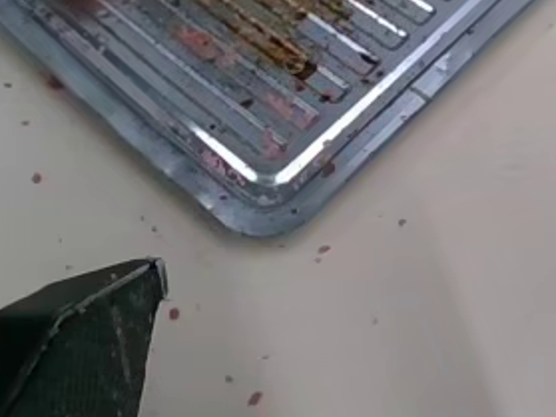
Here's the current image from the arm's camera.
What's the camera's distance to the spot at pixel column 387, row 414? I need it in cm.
19.5 cm
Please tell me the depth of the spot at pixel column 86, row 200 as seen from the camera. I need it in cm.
23.4 cm
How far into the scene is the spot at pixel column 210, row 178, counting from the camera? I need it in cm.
22.0 cm
